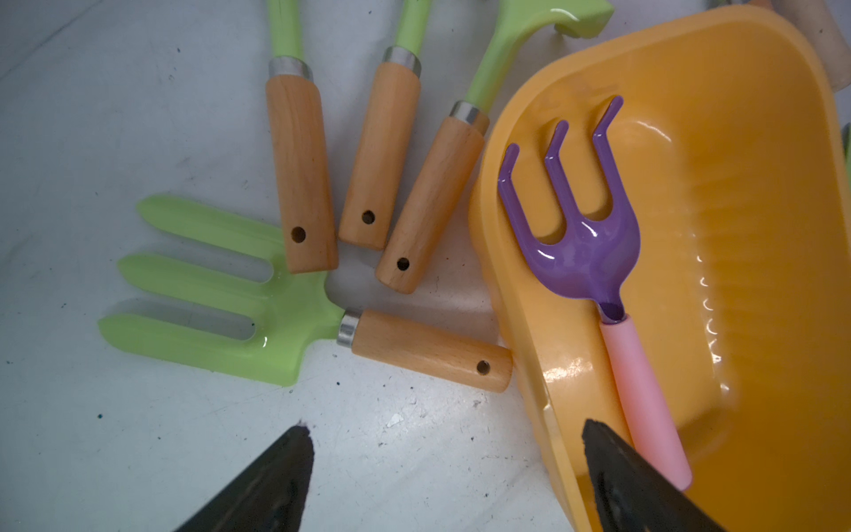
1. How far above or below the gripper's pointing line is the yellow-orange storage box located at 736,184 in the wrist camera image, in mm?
52 millimetres up
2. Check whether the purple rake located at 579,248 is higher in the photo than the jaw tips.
yes
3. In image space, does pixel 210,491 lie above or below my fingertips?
below
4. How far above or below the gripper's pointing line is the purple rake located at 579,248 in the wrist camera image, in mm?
21 millimetres up
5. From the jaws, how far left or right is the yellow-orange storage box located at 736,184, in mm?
162 millimetres to the right
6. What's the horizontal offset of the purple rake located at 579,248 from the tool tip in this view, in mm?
80 millimetres to the right
